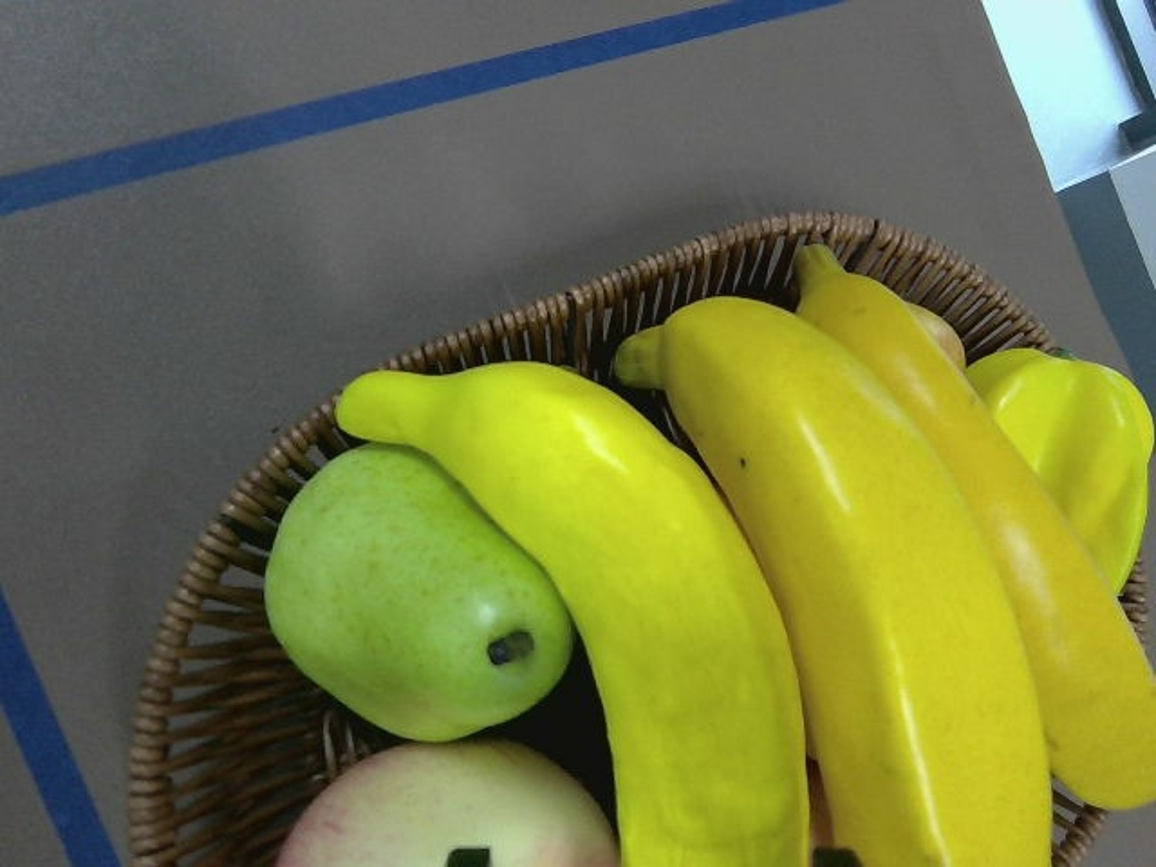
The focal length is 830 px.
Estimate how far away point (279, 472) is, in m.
0.194
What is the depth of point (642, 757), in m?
0.149
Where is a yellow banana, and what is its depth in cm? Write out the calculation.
Location: (922, 708)
Endpoints: (786, 622), (978, 532)
Size in the image = √((978 − 786)² + (622 − 532)²) = 212 px
Real size ≈ 4.0 cm
Distance = focal length × real size / size in the image = 830 × 4.0 / 212 = 15.7 cm
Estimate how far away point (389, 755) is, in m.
0.183
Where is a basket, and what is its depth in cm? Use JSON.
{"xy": [239, 739], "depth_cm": 20.1}
